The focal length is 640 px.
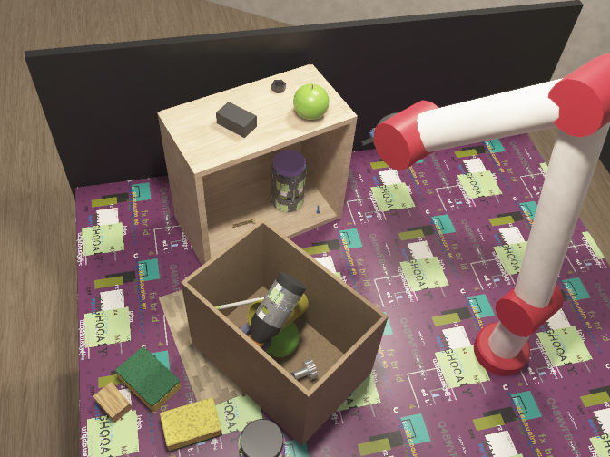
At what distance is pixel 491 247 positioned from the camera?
146.9 centimetres

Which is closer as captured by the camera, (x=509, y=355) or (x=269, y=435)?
(x=269, y=435)

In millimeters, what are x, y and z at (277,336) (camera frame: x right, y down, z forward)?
(-52, 205, 1213)

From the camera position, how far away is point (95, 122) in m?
1.378

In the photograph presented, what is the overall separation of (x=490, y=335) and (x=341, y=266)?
0.346 m

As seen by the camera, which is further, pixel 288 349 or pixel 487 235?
pixel 487 235

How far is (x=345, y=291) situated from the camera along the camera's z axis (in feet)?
3.702

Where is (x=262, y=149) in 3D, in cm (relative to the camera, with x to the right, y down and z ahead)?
(-7.8, -14.6, 118.5)

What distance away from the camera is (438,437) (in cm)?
119.0

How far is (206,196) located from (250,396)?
489 millimetres

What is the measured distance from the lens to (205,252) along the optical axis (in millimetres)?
1328

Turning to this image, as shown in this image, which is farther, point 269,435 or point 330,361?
point 330,361

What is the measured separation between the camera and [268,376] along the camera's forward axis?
3.520 feet

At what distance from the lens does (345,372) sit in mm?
1086

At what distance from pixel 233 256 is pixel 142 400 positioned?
1.036ft

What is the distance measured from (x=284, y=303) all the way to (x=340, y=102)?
0.436 metres

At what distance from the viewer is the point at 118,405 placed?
1169 millimetres
